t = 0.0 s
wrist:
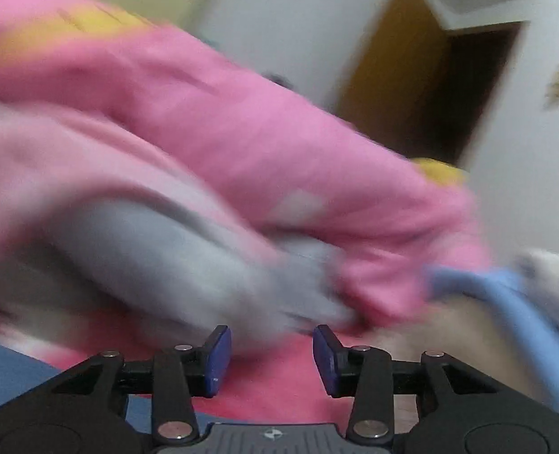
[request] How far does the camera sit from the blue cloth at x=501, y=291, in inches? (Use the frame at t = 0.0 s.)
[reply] 5.9
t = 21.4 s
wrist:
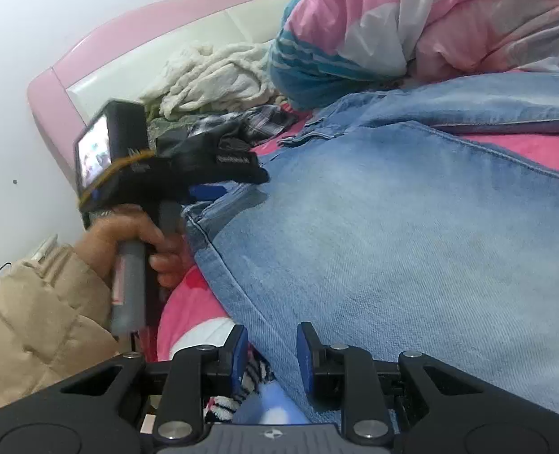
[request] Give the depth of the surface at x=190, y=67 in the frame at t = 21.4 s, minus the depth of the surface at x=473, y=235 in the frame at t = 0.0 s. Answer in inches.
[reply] 14.7
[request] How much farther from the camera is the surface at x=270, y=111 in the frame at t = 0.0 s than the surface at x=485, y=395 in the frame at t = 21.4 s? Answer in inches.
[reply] 10.2
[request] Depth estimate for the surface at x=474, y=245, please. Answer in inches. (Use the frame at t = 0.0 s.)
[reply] 16.6
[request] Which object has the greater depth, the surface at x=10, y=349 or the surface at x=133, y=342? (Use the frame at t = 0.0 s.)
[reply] surface at x=133, y=342
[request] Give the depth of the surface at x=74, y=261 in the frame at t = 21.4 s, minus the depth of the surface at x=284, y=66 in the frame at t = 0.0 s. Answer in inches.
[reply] -72.1
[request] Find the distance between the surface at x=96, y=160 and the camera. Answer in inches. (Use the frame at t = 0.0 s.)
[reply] 7.1
